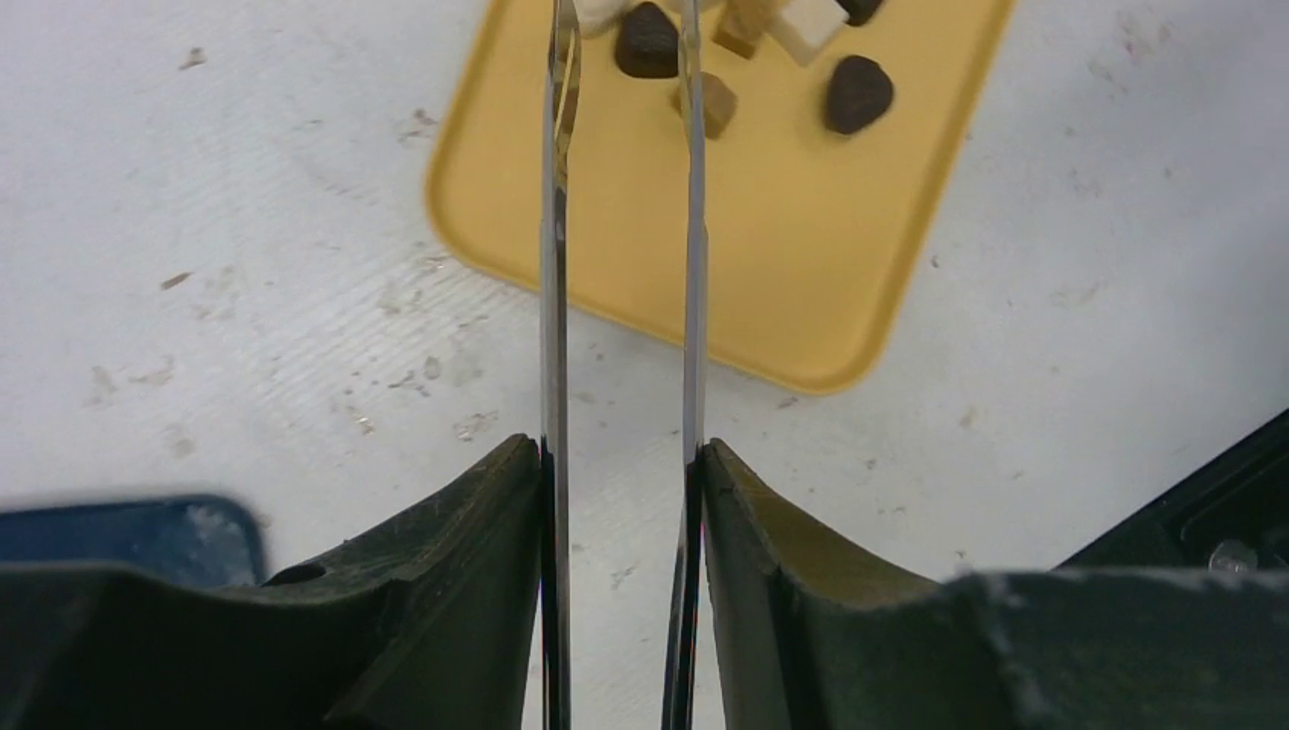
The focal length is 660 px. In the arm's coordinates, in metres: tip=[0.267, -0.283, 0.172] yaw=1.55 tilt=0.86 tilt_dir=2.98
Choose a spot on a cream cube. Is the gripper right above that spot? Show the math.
Cream cube: at (807, 37)
Spot straight below the gripper: (578, 395)
Offset right in the image ≈ 0.101 m
Offset up in the image ≈ 0.160 m
Image right, in the arm's axes = (cos(yaw), sin(yaw)) = (cos(1.55), sin(1.55)) = (0.021, 1.000)
Image up, in the arm's axes = (-sin(yaw), cos(yaw)) = (-1.000, 0.021)
Move = offset right × image right + offset up × image up = 0.101 × (0.021, 1.000) + 0.160 × (-1.000, 0.021) = (-0.158, 0.104) m
Goal = tip + move = (0.267, -0.283) + (-0.158, 0.104) = (0.109, -0.179) m
Length of the move = √((-0.158)² + 0.104²) = 0.189 m
Lined up (within 0.02 m)? 0.189 ≥ 0.02, so no
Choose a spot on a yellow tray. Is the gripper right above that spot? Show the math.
Yellow tray: at (821, 198)
Spot straight below the gripper: (578, 395)
Offset right in the image ≈ 0.115 m
Offset up in the image ≈ 0.093 m
Image right, in the arm's axes = (cos(yaw), sin(yaw)) = (cos(1.55), sin(1.55)) = (0.021, 1.000)
Image up, in the arm's axes = (-sin(yaw), cos(yaw)) = (-1.000, 0.021)
Move = offset right × image right + offset up × image up = 0.115 × (0.021, 1.000) + 0.093 × (-1.000, 0.021) = (-0.091, 0.117) m
Goal = tip + move = (0.267, -0.283) + (-0.091, 0.117) = (0.176, -0.166) m
Length of the move = √((-0.091)² + 0.117²) = 0.148 m
Lined up (within 0.02 m)? 0.148 ≥ 0.02, so no
